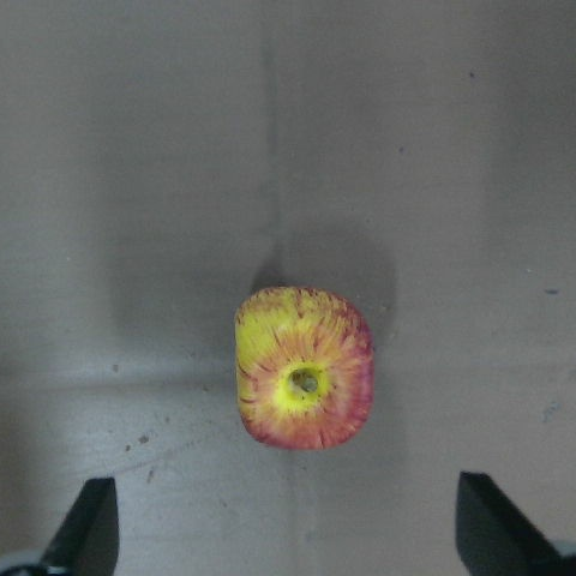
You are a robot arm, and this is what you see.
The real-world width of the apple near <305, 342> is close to 5.5 cm.
